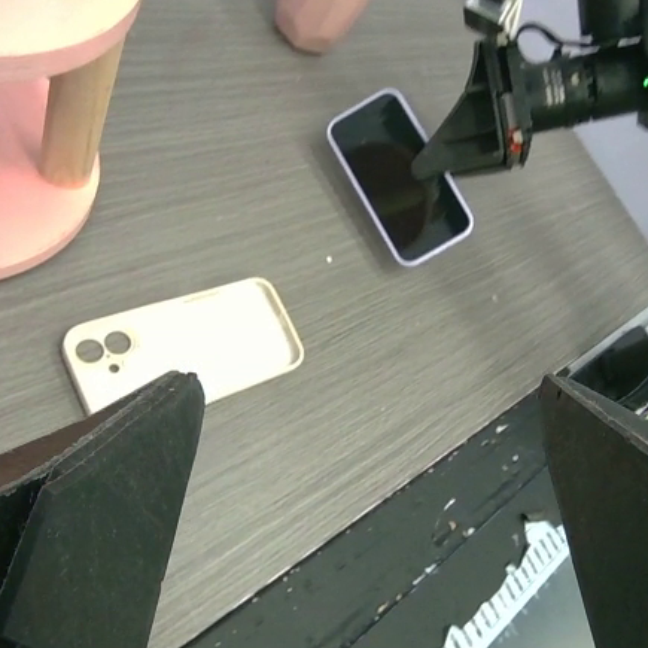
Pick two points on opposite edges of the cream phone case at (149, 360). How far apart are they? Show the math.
True span ≈ 15.3 cm
Edges: (73, 381), (291, 324)
Apparent span = sqrt((291 - 73)^2 + (381 - 324)^2) = 225 px
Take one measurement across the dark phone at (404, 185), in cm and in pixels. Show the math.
True span ≈ 15.4 cm
Edges: (358, 106), (442, 250)
Apparent span = sqrt((442 - 358)^2 + (250 - 106)^2) = 167 px
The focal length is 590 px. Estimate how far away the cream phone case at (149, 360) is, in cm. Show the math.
Depth = focal length * true span / apparent span = 590 * 15.3 / 225 = 40.1 cm
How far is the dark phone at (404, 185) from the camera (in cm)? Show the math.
Depth = focal length * true span / apparent span = 590 * 15.4 / 167 = 54.4 cm
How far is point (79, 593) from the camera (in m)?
0.088
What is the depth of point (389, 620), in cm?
39.0
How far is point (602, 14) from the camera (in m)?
0.437
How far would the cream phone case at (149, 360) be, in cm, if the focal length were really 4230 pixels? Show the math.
Depth = focal length * true span / apparent span = 4230 * 15.3 / 225 = 287.6 cm
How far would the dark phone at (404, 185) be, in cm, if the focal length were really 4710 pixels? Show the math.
Depth = focal length * true span / apparent span = 4710 * 15.4 / 167 = 434.3 cm
